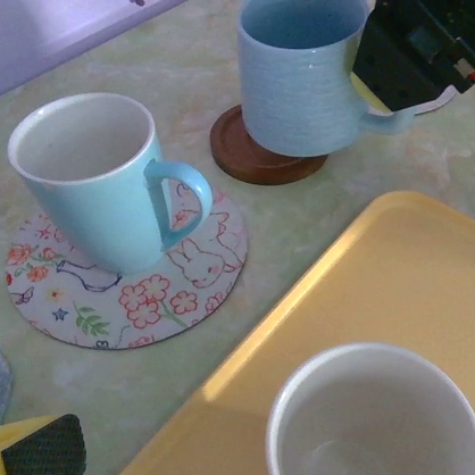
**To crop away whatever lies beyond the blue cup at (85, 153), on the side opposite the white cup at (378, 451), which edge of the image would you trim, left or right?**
left

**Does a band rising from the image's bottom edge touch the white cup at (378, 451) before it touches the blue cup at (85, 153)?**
yes

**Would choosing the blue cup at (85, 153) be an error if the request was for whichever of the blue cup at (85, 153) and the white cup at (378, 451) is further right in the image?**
yes

